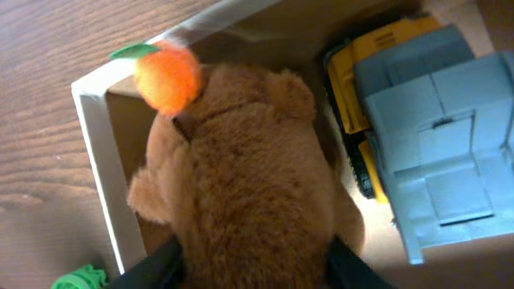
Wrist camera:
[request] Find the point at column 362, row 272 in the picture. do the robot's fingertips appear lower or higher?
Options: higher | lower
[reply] higher
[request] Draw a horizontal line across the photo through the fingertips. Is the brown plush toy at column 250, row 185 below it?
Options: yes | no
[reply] no
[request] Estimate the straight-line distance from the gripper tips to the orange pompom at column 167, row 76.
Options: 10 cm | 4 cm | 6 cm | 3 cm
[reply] 6 cm
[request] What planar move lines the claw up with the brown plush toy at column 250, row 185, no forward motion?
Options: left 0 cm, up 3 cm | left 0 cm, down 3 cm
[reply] left 0 cm, up 3 cm
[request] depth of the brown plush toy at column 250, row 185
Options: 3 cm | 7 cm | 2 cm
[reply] 7 cm
